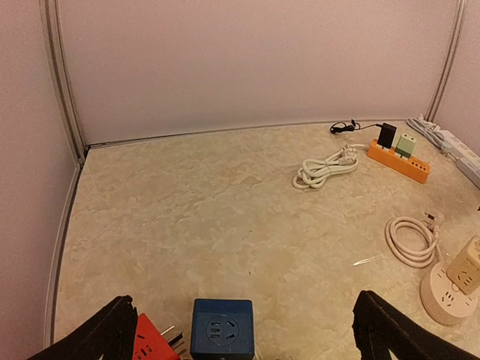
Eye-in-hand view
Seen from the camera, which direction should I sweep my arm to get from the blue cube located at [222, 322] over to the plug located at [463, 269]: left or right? right
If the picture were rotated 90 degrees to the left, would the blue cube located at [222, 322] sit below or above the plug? below
